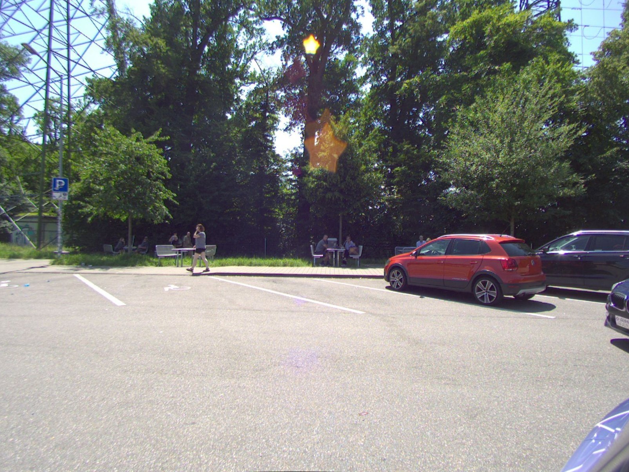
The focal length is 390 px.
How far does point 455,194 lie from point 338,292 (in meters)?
10.4

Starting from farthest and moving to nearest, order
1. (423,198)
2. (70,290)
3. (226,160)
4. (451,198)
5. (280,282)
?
(226,160)
(423,198)
(451,198)
(280,282)
(70,290)

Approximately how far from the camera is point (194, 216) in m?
26.3

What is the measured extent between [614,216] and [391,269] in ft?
53.0

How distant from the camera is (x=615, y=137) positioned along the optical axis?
2241cm

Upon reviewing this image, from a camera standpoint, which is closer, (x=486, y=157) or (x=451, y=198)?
(x=486, y=157)

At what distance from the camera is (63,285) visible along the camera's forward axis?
10.3 metres

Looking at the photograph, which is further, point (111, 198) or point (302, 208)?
point (302, 208)

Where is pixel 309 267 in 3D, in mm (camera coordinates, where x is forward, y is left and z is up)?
(14923, 210, -1154)

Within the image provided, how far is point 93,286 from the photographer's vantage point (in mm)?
10207

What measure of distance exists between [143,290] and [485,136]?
57.1 feet

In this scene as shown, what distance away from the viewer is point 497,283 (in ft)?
27.3

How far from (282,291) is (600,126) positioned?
21.9 meters

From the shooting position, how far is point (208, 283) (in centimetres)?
1103

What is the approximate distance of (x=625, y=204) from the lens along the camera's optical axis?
69.7 ft

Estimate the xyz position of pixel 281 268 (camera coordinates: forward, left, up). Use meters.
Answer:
(14.57, 1.23, -1.16)

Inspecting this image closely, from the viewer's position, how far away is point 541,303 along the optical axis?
8.70 meters

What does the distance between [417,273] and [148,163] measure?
15141 mm

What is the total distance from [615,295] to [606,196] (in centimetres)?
1995

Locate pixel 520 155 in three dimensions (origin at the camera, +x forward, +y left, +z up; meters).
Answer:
(16.42, -8.45, 3.17)

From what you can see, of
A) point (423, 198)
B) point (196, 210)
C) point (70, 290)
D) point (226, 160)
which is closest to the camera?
point (70, 290)

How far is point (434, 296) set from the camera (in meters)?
9.39
